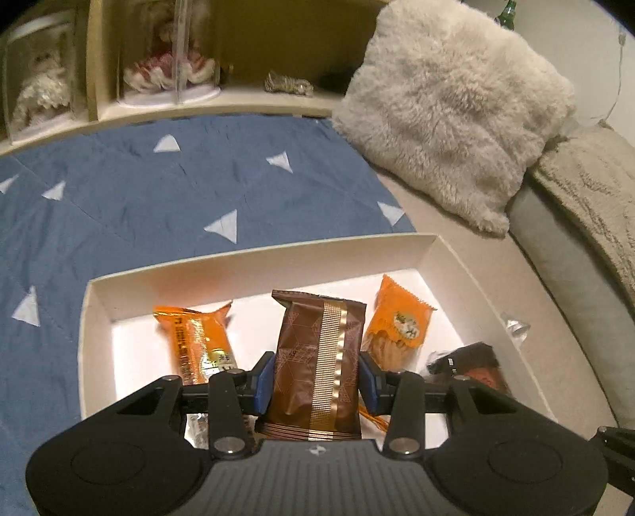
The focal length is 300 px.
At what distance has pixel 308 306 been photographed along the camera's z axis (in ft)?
0.455

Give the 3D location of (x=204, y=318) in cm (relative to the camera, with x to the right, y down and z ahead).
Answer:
(-7.7, 1.9, 19.1)

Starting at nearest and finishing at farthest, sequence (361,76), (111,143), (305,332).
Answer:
(305,332), (111,143), (361,76)

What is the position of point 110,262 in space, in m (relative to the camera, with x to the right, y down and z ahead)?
(-0.182, -0.024, 0.215)

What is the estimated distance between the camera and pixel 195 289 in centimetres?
20.8

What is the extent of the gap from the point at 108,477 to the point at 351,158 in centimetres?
43.8

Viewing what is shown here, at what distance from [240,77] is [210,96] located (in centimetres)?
18.3

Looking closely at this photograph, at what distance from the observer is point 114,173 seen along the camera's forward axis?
27.0 cm

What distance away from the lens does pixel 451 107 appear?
1.080 feet

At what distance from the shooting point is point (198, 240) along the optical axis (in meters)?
0.255

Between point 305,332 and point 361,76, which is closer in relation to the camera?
point 305,332

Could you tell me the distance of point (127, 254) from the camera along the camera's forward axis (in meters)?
0.224

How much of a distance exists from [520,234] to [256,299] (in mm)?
491

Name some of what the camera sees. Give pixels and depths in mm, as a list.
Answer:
- dark red packet (472, 363): 211 mm
- fluffy cream pillow (449, 107): 331 mm
- white box (254, 264): 218 mm

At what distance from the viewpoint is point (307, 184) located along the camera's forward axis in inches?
13.30

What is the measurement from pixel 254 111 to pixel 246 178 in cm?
21.0

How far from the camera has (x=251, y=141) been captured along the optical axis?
364 mm

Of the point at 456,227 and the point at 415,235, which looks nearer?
the point at 415,235
